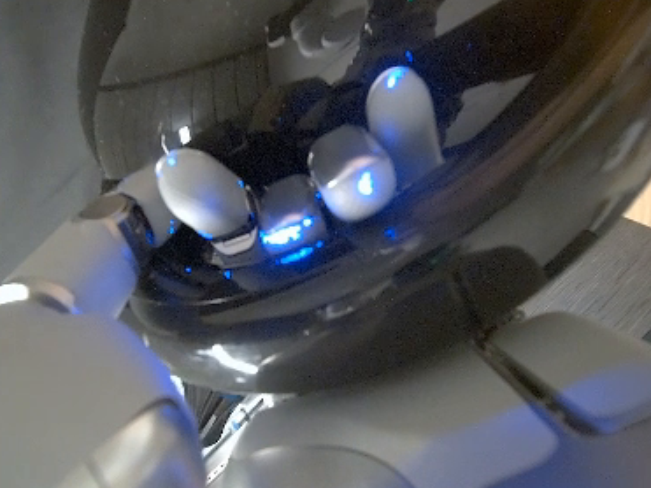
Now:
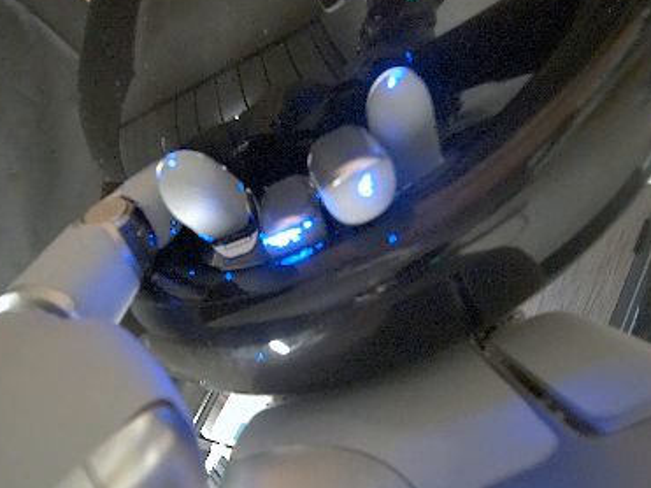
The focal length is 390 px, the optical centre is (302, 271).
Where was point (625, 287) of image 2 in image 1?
[649, 331]
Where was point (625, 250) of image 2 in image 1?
out of view
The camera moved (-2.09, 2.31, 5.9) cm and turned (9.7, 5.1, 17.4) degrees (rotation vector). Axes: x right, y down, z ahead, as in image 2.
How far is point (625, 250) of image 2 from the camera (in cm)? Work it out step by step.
Match in image 1: out of view, so can't triangulate
Depth ≈ 141.3 cm
